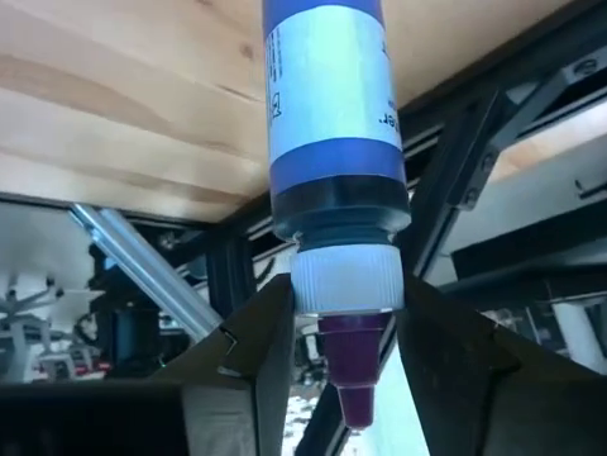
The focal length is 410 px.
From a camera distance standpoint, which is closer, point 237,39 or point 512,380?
point 512,380

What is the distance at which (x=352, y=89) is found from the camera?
0.321 feet

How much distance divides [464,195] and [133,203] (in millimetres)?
209

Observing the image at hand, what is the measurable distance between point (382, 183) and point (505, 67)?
12.7cm

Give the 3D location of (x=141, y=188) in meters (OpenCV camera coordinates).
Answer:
(-0.102, -0.025, 0.261)

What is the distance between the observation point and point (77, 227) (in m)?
0.297

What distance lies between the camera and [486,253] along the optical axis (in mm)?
509

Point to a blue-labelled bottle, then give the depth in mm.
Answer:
(329, 114), 95 mm

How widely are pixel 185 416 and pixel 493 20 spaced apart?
193mm

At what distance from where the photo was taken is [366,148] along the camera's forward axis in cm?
9.4

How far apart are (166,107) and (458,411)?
17.3 centimetres

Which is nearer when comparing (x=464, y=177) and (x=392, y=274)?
(x=392, y=274)

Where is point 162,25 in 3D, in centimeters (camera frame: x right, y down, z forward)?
(-5.1, -7.3, 14.9)

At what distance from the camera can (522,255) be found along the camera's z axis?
1.546 feet

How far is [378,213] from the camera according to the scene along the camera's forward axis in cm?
9.3

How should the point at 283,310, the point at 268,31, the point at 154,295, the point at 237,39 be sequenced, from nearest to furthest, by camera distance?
the point at 283,310, the point at 268,31, the point at 237,39, the point at 154,295

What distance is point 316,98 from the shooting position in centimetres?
9.7

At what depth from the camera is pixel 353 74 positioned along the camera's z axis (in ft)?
0.324

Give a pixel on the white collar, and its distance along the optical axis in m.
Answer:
(345,274), 0.088 m
